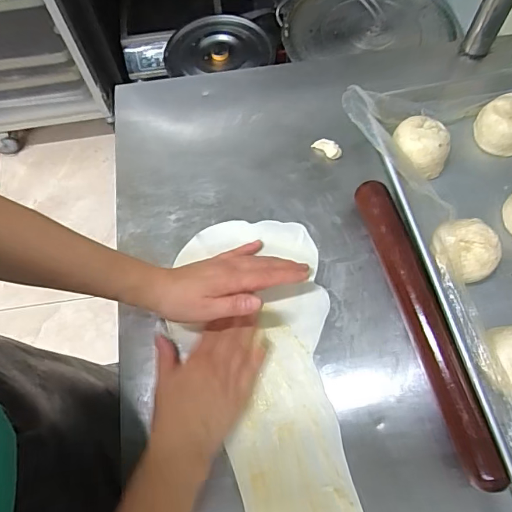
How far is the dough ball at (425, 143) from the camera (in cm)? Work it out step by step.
Edge pixels: (400, 122), (440, 174)
True size: about 7.9 cm
Size in the image = sqrt((440 - 400)^2 + (174 - 122)^2) = 66 px
Focal length: about 430 px
Depth = focal length * true size / size in the image = 430 * 7.9 / 66 = 51.5 cm
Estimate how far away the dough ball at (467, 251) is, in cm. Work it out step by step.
Edge pixels: (432, 251), (501, 251)
True size: about 7.6 cm
Size in the image = 501 - 432 = 69 px
Depth = focal length * true size / size in the image = 430 * 7.6 / 69 = 47.4 cm
